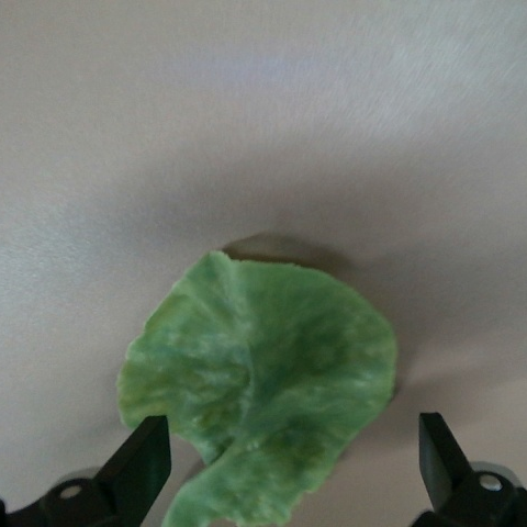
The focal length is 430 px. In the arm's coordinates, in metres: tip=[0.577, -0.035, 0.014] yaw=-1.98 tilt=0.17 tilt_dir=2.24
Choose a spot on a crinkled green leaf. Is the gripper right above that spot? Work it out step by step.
Crinkled green leaf: at (266, 359)
Going straight down, the gripper lands at: (300, 397)
Error right in the picture ~ -0.014 m
Error up in the picture ~ 0.017 m
Picture right, in the arm's axes = (cos(yaw), sin(yaw)) = (cos(-1.98), sin(-1.98)) = (-0.398, -0.917)
Picture up, in the arm's axes = (-sin(yaw), cos(yaw)) = (0.917, -0.398)
Move = error right * picture right + error up * picture up = -0.014 * (-0.398, -0.917) + 0.017 * (0.917, -0.398) = (0.021, 0.006) m
Target = tip + move = (0.577, -0.035) + (0.021, 0.006) = (0.598, -0.029) m
Length of the move = sqrt(0.021**2 + 0.006**2) = 0.022 m
Lined up (within 0.02 m)? 0.022 >= 0.02, so no
